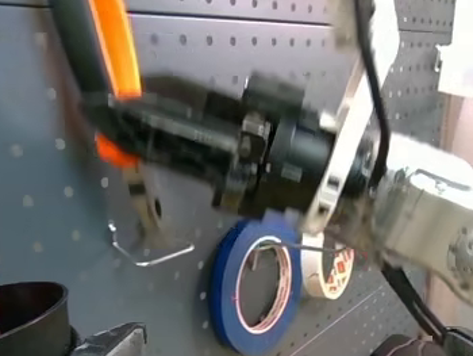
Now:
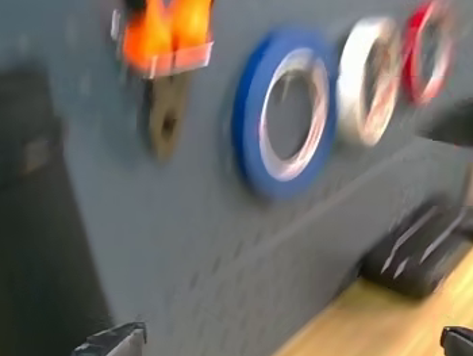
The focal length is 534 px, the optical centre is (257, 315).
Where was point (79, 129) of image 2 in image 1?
[75, 309]
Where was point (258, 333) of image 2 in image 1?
out of view
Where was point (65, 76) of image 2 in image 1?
[67, 267]
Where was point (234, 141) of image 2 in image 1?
[210, 308]
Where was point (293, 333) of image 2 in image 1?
out of view
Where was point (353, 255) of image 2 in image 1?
out of view
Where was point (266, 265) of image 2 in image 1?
out of view
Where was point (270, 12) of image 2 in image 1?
hidden
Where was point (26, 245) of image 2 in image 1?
out of view
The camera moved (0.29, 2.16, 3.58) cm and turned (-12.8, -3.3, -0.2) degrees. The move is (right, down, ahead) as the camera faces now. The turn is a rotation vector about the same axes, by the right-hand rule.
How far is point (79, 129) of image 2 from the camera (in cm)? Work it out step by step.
In image 1: (75, 309)
Lens distortion: small
Without the rotation = (75, 309) rotated by (12.8, 3.3, 0.2) degrees = (105, 188)
Parallax in y = 188 - 129 = 59 px
Pixels from centre = 188 - 315 = -127 px
Depth = (focal length · move down - pixels from centre · move ahead) / parallax = (534 · 2.16 - (-127) · 3.58) / 59 = (1153.44 - (-454.66)) / 59 = 1608.1 / 59 = 27.3 cm
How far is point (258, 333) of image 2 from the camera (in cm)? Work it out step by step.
In image 1: out of view, so can't triangulate
Depth ≈ 46.7 cm
